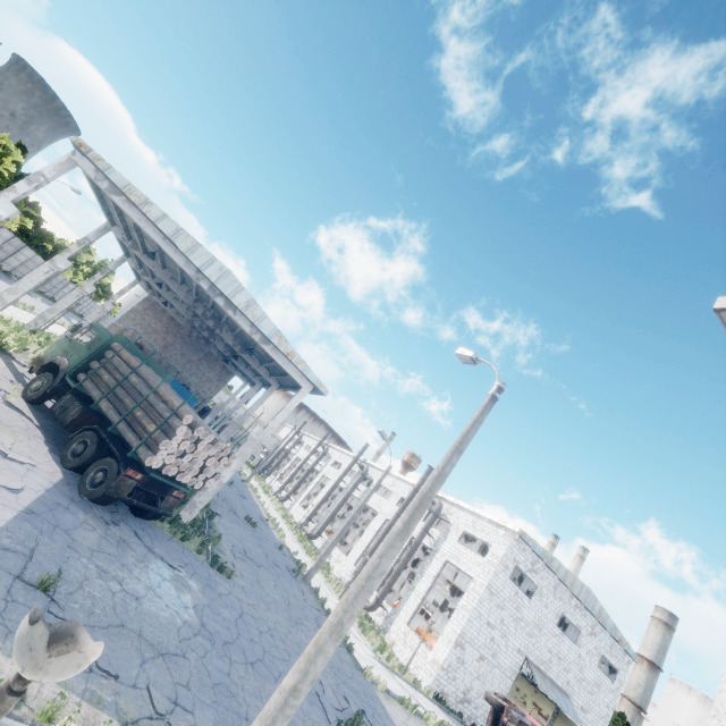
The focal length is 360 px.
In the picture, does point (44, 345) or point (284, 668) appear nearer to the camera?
point (284, 668)

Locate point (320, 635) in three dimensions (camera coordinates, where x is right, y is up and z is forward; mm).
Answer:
(-768, -4923, 6551)

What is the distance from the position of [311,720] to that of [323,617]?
10.1 meters

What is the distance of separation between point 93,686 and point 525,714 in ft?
71.7

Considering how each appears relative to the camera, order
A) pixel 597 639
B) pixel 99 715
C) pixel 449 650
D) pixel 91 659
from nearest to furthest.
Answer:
pixel 91 659
pixel 99 715
pixel 449 650
pixel 597 639

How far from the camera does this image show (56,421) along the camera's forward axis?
13992mm

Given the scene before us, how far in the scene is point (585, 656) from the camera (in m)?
27.7

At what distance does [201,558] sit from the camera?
13.3 m

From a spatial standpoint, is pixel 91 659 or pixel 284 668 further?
pixel 284 668

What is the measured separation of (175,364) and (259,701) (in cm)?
3039

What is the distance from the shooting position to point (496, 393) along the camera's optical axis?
8547mm

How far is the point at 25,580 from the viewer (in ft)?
21.0

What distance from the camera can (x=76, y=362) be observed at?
13875 mm

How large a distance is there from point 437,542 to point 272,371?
1896cm

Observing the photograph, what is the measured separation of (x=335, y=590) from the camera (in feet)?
90.5

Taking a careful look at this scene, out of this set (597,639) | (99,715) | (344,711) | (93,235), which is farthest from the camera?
(597,639)

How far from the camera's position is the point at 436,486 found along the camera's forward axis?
764 centimetres

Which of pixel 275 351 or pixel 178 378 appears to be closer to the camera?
pixel 275 351

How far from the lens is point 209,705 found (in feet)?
23.8

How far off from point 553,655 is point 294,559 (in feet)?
65.2

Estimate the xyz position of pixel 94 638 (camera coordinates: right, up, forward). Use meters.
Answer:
(-4.79, -4.91, 6.48)

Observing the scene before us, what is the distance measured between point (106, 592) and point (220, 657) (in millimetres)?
3280

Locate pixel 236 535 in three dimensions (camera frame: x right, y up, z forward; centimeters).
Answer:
(-687, -939, 1970)
